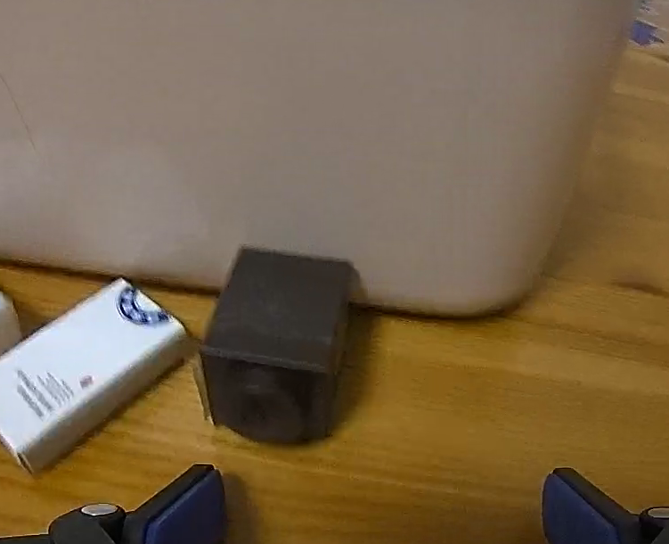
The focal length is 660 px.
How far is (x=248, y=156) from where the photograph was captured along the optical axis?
163mm

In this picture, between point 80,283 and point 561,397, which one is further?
point 80,283

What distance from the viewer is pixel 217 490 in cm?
14.0

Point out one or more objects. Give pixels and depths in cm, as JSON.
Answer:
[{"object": "matte dark cube-shaped box", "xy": [277, 356], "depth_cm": 15.5}]

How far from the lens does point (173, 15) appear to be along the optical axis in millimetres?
136

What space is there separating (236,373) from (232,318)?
14 millimetres

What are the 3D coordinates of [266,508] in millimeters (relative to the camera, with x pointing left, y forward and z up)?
(18, 158, -58)

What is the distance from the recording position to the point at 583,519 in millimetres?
110

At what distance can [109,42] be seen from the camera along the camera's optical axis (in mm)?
143

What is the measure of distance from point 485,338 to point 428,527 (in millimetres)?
68

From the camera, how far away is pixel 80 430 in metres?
0.167

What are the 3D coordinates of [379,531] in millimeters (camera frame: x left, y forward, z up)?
(-11, 154, -63)

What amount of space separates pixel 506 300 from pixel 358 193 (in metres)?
0.063

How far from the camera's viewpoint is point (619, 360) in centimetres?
19.9

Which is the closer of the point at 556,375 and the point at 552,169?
the point at 552,169

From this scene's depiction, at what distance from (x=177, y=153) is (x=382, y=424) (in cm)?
9.0

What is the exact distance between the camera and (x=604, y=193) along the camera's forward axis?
270 mm

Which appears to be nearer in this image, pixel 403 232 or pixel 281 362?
pixel 281 362
